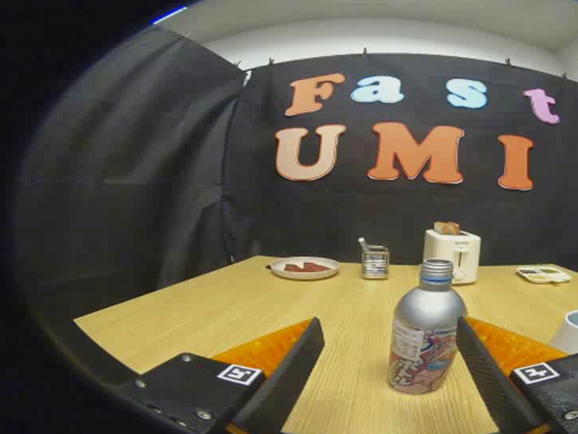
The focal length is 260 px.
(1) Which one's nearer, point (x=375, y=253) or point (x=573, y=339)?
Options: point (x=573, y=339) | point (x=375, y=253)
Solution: point (x=573, y=339)
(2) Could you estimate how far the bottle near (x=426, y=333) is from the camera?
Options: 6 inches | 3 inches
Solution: 6 inches
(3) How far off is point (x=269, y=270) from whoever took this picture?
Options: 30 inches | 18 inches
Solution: 30 inches
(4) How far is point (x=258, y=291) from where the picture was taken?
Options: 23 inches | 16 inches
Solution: 23 inches
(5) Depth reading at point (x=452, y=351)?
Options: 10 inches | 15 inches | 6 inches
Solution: 6 inches
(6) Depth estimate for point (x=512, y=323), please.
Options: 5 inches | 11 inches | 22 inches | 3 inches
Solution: 11 inches
